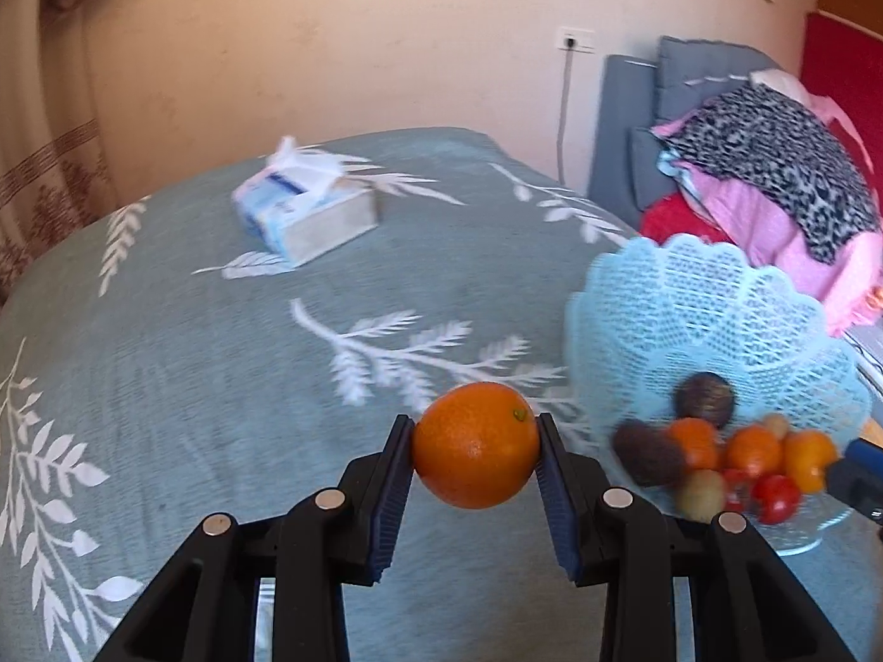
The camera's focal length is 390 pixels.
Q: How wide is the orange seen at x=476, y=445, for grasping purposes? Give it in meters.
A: 0.036 m
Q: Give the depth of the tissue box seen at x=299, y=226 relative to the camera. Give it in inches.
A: 11.1 in
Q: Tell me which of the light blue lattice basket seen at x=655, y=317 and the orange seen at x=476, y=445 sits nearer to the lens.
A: the orange
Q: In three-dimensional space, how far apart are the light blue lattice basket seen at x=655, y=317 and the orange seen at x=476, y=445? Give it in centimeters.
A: 20.2 cm
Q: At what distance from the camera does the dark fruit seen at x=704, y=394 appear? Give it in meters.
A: 0.193 m
